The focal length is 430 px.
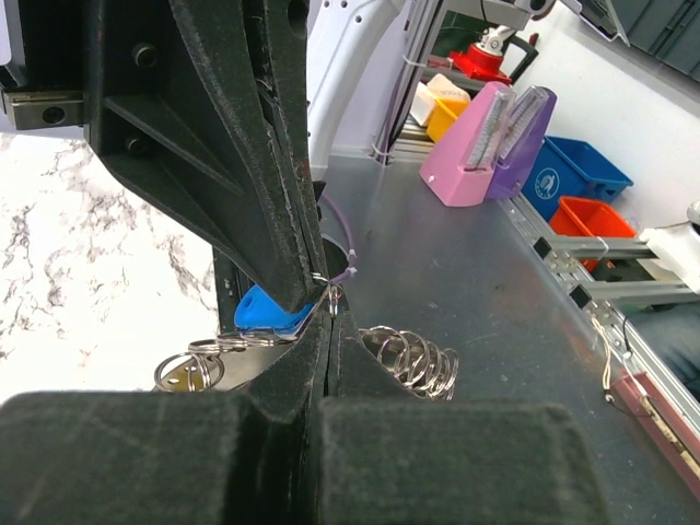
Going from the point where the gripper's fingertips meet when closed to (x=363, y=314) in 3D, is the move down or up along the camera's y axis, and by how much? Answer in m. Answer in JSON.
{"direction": "down", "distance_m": 0.039}

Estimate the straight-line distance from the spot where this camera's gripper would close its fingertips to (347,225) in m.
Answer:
0.497

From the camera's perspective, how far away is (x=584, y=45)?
2305 mm

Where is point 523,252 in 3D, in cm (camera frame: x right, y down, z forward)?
(29.2, -2.7, 73.2)

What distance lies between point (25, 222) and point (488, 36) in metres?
1.283

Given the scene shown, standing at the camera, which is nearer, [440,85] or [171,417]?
[171,417]

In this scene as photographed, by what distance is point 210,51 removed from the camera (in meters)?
0.096

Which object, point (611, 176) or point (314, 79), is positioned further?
point (611, 176)

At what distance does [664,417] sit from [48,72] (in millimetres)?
638

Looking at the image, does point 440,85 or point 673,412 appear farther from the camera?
point 440,85

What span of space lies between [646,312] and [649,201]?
1.599 meters

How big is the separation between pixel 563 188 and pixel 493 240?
1556 mm

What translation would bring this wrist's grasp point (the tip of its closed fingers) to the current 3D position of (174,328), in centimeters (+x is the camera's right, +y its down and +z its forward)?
(-17.8, 4.4, 29.1)

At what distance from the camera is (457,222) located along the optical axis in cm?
73.6

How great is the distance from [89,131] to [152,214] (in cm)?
45.1

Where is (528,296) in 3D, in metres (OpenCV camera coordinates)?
(0.266, 0.044, 0.646)

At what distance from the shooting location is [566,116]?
2.415 meters

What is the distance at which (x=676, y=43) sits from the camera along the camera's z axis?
72.88 inches

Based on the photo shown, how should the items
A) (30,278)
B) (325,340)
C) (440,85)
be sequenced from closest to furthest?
(325,340), (30,278), (440,85)

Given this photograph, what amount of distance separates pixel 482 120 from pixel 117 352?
601 mm

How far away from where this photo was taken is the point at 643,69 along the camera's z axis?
203.8 cm

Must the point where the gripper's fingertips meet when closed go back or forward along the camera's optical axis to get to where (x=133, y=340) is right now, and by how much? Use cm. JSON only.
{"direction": "forward", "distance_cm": 27.0}

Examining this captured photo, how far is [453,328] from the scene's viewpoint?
0.555 meters

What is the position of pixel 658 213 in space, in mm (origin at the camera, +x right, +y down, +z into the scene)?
(1429, -252, 1978)

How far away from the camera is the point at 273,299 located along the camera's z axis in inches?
5.17

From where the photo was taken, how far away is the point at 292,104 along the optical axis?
0.379 ft

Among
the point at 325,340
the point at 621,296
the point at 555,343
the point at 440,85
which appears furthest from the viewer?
the point at 440,85
